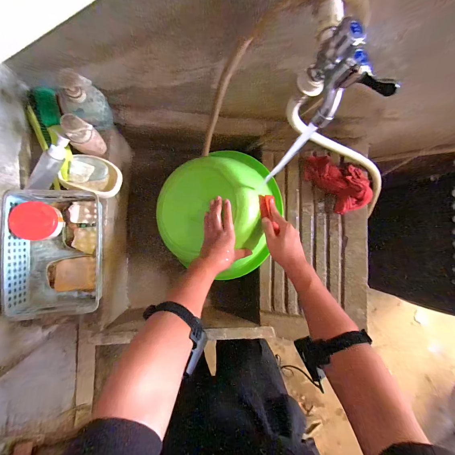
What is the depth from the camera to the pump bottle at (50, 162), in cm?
50.0
